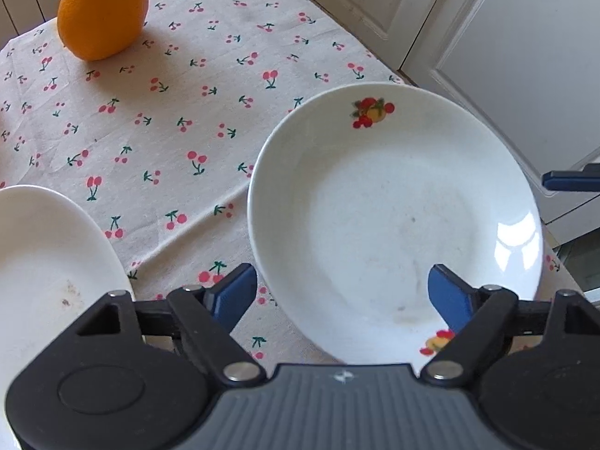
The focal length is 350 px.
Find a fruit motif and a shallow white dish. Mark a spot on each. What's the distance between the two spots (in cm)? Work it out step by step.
Fruit motif: pixel (369, 111), depth ≈ 22.5 cm
Shallow white dish: pixel (353, 209), depth ≈ 21.5 cm
Offset across the image ≈ 6.5 cm
Depth offset = 22.5 - 21.5 = 1.0 cm
Distance = √(offset across the image² + depth offset²) = √(6.5² + 1.0²) = 6.6 cm
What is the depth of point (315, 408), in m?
0.048
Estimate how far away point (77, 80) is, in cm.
21.1
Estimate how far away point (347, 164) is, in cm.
22.6
